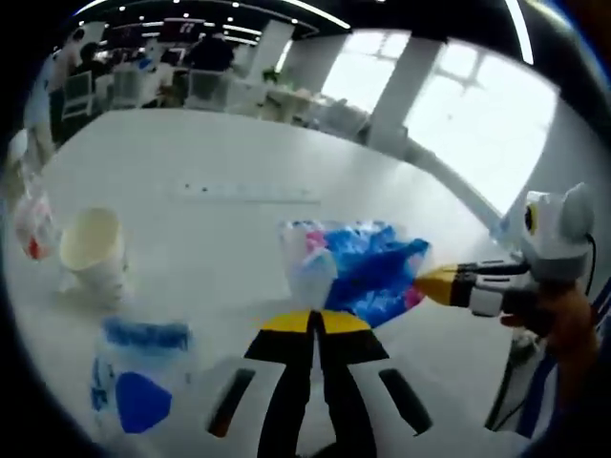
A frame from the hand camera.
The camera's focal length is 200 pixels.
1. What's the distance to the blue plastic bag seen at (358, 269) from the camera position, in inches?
5.3
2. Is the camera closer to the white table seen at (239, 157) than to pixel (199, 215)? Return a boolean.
false
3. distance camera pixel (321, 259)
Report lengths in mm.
136
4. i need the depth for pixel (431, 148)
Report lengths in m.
1.990
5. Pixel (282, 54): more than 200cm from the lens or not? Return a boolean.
true
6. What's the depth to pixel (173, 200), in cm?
25.3
